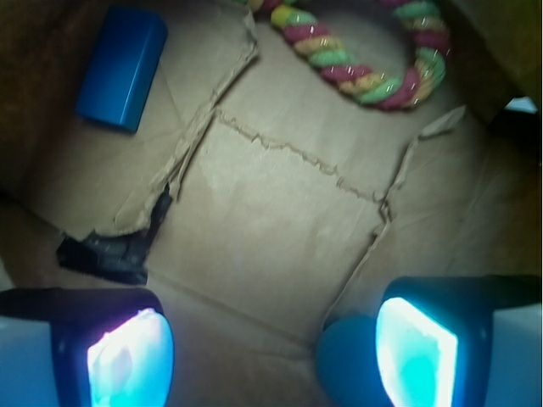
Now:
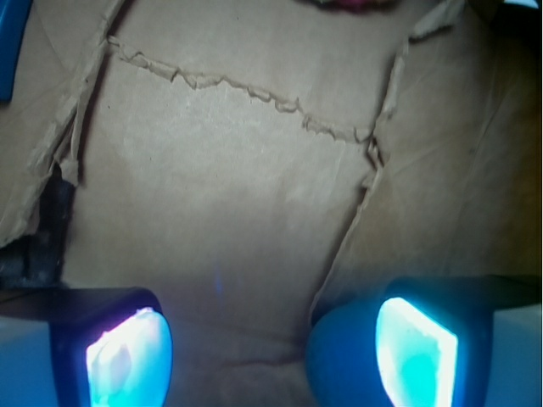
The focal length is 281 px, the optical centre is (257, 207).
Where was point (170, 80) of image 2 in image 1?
[251, 141]
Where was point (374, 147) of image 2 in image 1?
[386, 207]
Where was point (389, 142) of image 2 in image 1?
[397, 205]
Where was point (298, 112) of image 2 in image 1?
[334, 175]
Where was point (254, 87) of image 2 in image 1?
[307, 153]
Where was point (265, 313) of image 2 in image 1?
[289, 317]
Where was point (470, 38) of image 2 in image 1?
[468, 137]
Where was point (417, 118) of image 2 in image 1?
[420, 190]
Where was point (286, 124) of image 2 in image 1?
[325, 181]
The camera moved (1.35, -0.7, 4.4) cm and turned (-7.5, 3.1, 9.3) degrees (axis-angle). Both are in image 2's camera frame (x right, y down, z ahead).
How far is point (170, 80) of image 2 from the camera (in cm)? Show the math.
In image 1: (251, 141)
Lens distortion: small
Without the rotation = (251, 141) rotated by (7.5, -3.1, -9.3) degrees = (221, 104)
Parallax in x = 221 − 170 = 51 px
Pixels from centre = 221 − 257 = -36 px
Depth = (focal length × move right − pixels from centre × move ahead) / parallax = (281 × 1.35 − (-36) × 4.4) / 51 = (379.35 − (-158.4)) / 51 = 537.75 / 51 = 10.5 cm
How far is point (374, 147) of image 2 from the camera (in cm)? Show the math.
In image 1: (386, 207)
Lens distortion: small
Without the rotation = (386, 207) rotated by (7.5, -3.1, -9.3) degrees = (365, 151)
Parallax in x = 365 − 374 = -9 px, too small to triangulate
Depth by eye ≈ 11.1 cm
